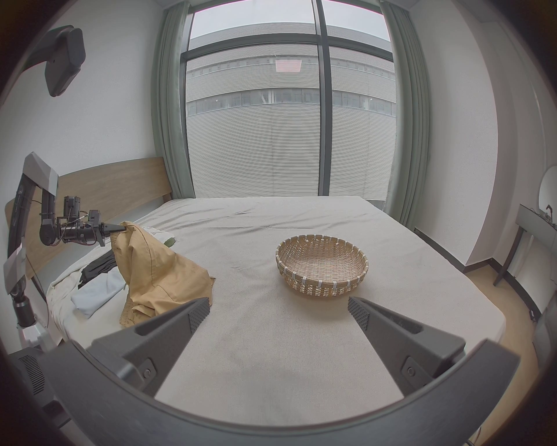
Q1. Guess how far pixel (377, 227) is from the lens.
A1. approximately 2.4ft

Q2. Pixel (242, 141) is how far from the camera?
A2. approximately 4.4ft

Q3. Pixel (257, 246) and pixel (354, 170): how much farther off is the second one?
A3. approximately 2.2ft

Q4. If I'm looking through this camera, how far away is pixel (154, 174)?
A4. approximately 3.8ft

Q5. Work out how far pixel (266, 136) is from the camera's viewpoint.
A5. approximately 4.3ft

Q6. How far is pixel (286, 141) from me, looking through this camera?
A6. approximately 4.4ft

